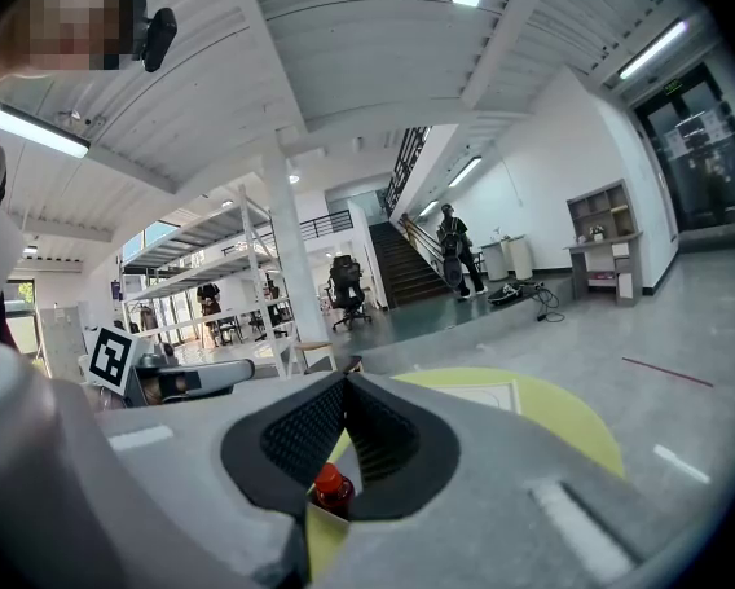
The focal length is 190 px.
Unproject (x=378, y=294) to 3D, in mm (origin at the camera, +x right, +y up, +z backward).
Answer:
(219, -1, -3904)

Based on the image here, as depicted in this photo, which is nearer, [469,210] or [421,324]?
[421,324]

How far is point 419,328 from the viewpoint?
226.2 centimetres

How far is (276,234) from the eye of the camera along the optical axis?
177.8cm

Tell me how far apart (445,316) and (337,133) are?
8.227 ft

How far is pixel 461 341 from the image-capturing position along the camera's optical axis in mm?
2040

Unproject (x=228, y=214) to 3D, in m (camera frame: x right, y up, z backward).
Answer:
(-1.181, 0.673, -1.348)

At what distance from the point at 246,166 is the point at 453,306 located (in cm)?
326.0

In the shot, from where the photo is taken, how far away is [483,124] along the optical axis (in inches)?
88.59

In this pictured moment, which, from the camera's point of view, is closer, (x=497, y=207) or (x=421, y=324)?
(x=421, y=324)

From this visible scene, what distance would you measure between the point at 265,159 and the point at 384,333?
96.60 inches

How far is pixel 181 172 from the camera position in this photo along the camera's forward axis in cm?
156.0

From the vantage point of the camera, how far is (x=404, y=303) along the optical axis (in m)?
3.87

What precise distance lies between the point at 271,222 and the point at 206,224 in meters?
0.66

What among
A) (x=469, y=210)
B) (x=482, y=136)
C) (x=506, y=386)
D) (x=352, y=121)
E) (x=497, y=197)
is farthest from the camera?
(x=469, y=210)

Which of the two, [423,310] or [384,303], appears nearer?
[423,310]

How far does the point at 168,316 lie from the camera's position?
15.154ft

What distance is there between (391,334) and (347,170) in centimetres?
692.7

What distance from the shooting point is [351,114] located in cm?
166.9

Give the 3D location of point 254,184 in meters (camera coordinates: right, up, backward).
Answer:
(-3.519, 3.424, -4.981)

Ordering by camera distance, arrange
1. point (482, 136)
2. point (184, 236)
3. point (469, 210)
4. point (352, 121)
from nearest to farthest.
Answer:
1. point (184, 236)
2. point (352, 121)
3. point (482, 136)
4. point (469, 210)

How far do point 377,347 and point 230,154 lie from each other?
2.80m

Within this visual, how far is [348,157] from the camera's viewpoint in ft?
21.43
